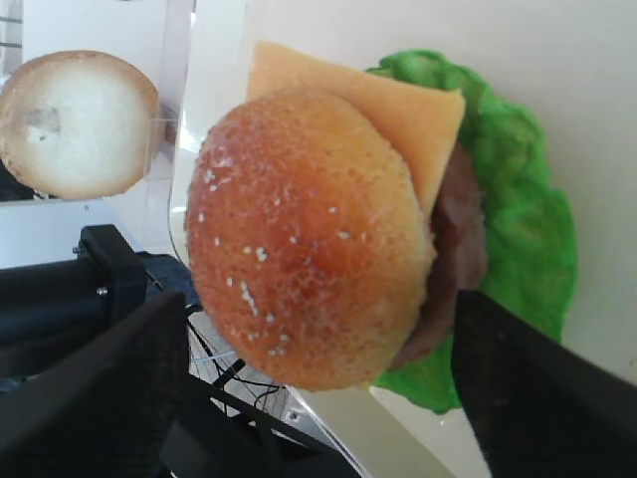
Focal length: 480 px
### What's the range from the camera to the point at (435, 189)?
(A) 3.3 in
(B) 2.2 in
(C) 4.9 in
C

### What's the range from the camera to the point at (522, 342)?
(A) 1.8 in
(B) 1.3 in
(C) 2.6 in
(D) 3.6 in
D

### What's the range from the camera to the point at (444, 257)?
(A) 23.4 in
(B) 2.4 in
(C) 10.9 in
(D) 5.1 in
D

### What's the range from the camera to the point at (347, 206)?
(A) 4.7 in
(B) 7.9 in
A

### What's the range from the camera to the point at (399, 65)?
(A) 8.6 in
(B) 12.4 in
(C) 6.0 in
C

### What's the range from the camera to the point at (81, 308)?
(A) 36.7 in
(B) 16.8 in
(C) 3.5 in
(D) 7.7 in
B

